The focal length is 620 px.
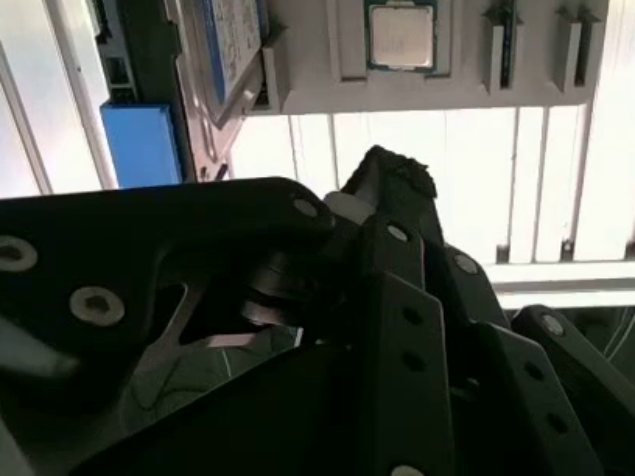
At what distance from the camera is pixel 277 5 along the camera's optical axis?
1.004 ft

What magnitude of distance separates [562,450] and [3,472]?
6.6cm

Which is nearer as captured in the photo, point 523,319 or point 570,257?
point 523,319

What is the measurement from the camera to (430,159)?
0.354 metres

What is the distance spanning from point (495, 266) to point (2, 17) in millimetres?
317

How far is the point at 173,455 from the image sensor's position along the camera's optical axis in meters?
0.066

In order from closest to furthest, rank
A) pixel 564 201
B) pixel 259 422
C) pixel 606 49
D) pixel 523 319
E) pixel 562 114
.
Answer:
1. pixel 259 422
2. pixel 523 319
3. pixel 606 49
4. pixel 562 114
5. pixel 564 201

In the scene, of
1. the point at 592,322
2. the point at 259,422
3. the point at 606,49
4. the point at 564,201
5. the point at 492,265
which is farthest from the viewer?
the point at 592,322

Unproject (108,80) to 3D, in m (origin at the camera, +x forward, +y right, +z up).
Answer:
(0.181, -0.060, 0.046)

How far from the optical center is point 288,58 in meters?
0.320

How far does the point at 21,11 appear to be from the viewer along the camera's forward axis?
0.330m

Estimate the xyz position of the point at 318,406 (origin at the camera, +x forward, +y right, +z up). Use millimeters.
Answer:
(79, 0, -21)

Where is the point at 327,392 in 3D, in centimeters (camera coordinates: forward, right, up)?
(8.2, 0.1, -2.0)

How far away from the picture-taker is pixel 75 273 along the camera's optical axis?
3.00 inches

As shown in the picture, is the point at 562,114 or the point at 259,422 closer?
the point at 259,422

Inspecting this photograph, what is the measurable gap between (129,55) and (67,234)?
0.362 feet

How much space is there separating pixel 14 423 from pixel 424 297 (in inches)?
2.36

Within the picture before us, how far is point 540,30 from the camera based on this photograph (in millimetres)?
301

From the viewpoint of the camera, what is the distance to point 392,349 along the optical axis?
0.083m

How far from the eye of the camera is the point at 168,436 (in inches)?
2.69

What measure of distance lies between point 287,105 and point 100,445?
0.282 meters

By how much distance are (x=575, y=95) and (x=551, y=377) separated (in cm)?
24.0

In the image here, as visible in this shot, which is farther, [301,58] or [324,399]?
[301,58]
